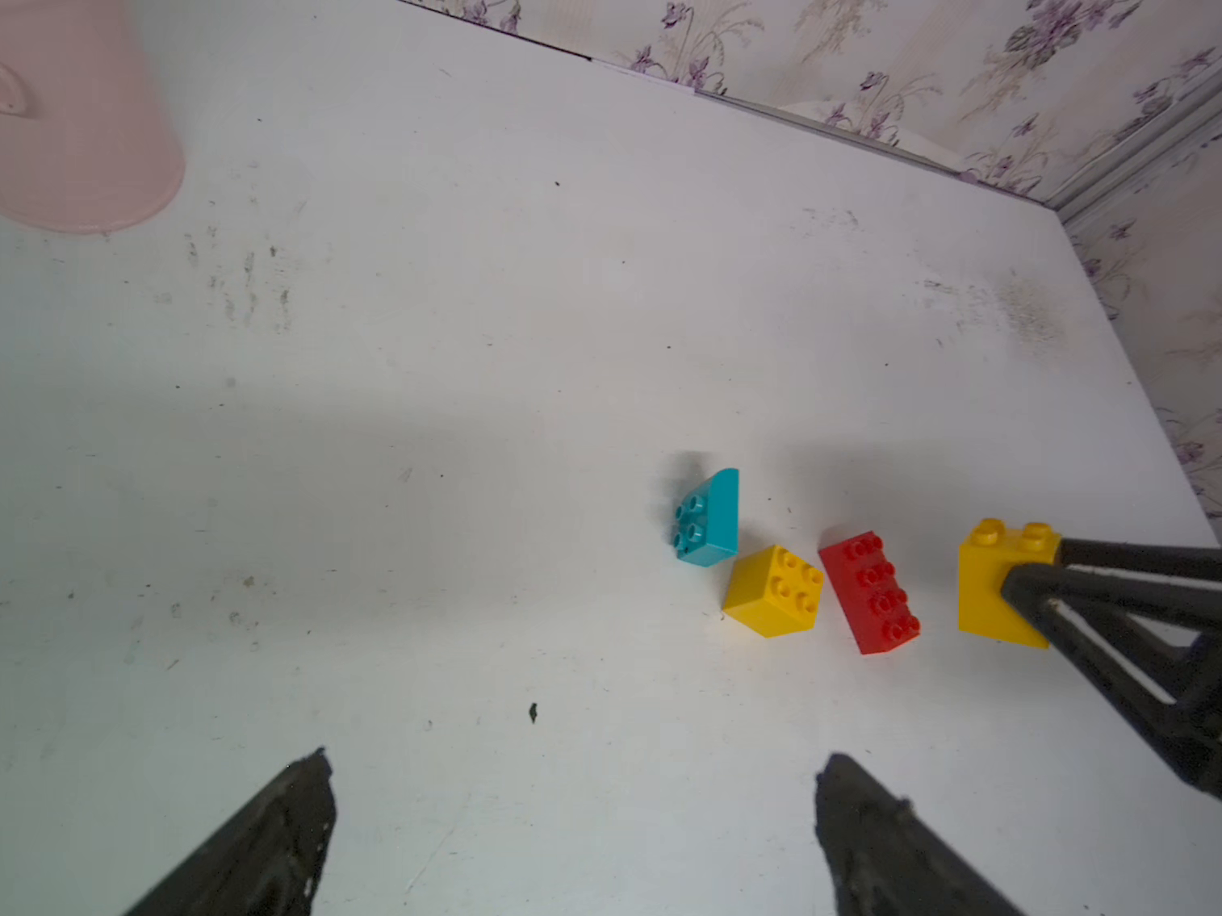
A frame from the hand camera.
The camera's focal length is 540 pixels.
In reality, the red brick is 4 centimetres wide.
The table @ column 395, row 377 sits 30 centimetres from the camera.
